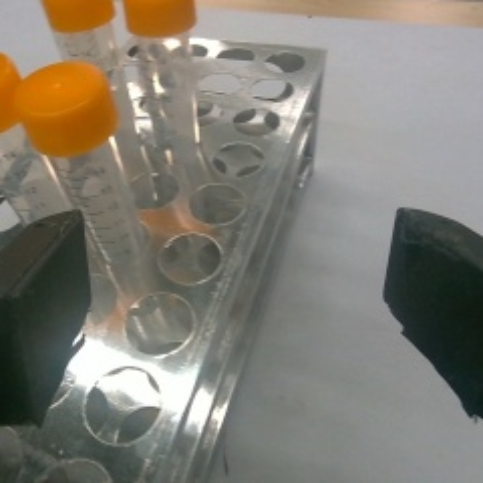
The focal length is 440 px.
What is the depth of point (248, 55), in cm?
20.9
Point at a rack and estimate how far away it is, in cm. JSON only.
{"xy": [204, 272], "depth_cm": 12.9}
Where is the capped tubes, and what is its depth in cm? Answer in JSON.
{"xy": [67, 141], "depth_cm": 10.0}
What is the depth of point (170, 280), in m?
0.128
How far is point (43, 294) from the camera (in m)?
0.075
